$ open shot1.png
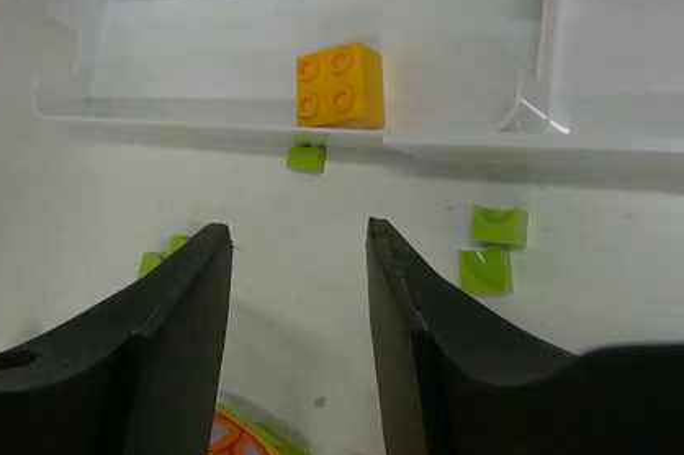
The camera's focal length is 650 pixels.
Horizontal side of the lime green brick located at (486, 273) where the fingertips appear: left
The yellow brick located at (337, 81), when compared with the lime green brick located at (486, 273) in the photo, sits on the left.
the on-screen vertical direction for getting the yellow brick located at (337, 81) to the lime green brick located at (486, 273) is down
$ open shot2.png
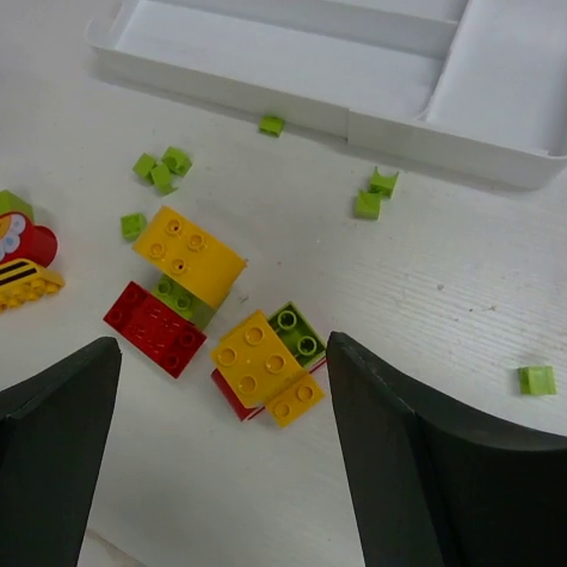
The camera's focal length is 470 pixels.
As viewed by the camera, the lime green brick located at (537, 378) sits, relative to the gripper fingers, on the right.
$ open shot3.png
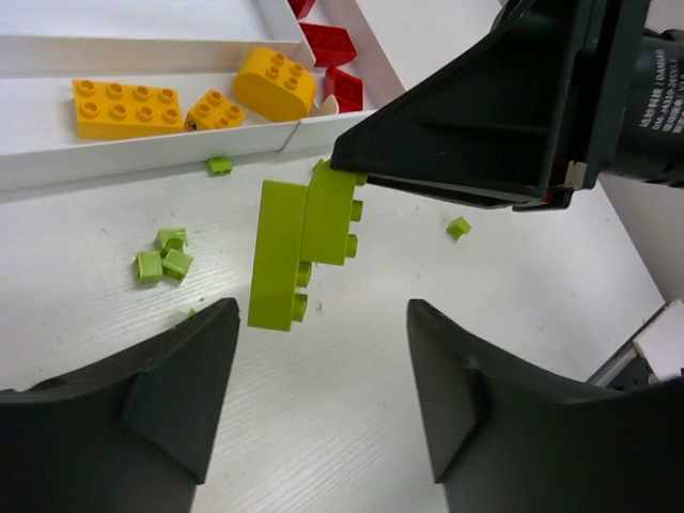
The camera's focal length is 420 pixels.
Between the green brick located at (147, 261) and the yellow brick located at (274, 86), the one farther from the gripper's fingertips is the yellow brick.
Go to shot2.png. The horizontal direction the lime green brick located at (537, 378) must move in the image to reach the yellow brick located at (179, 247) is left.
